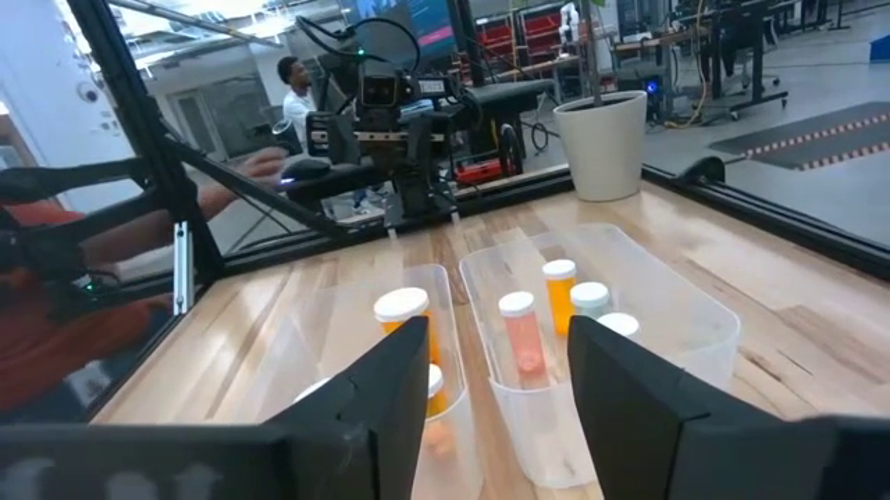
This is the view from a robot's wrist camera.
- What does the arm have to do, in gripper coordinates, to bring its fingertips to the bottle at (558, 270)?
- 8.0 centimeters to the right; 8.8 centimeters down; 24.7 centimeters forward
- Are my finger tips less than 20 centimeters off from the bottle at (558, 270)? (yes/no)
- No
